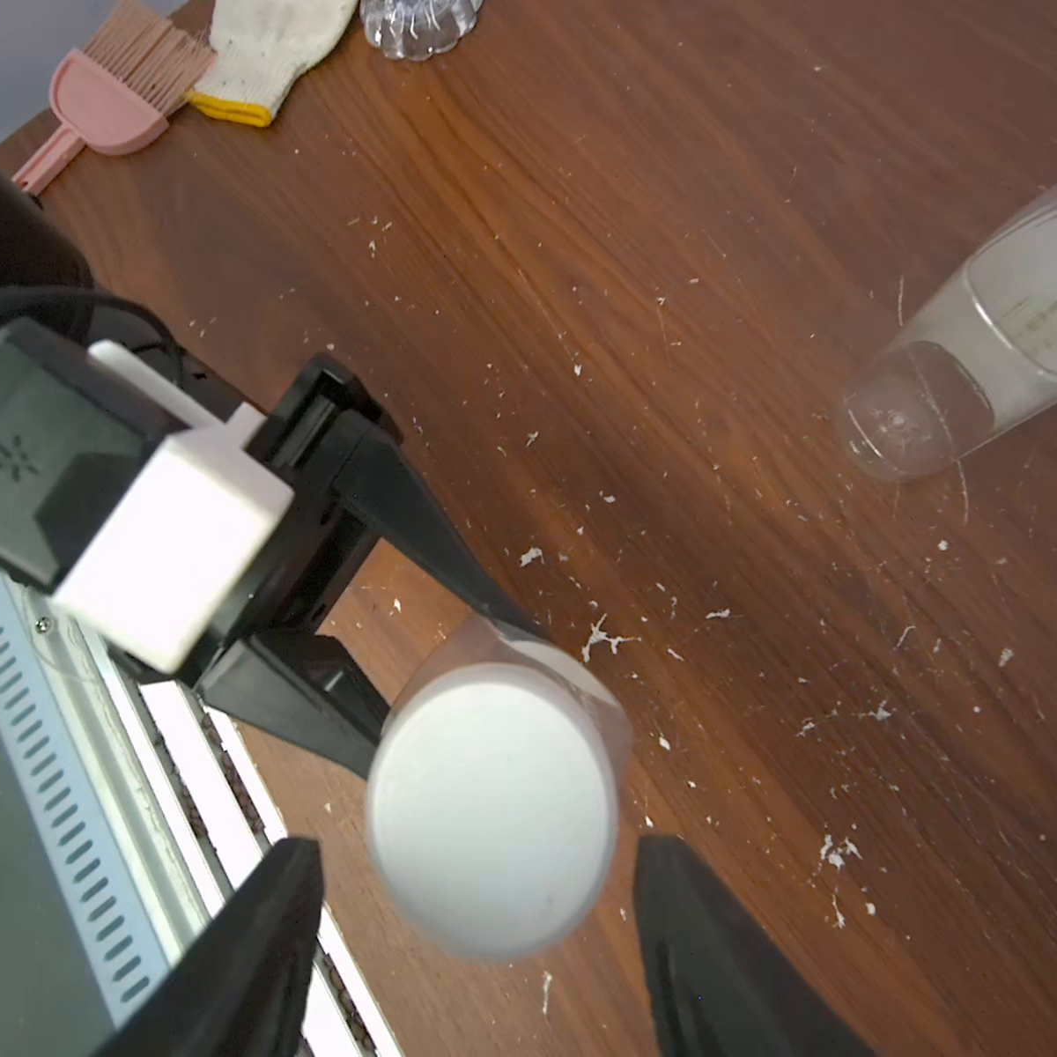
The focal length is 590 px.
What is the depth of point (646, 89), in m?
0.425
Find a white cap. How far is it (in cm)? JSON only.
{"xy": [490, 801], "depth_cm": 8.6}
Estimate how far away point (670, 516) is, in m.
0.346
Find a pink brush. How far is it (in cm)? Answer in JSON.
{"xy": [126, 78], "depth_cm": 47.0}
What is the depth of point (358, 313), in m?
0.406
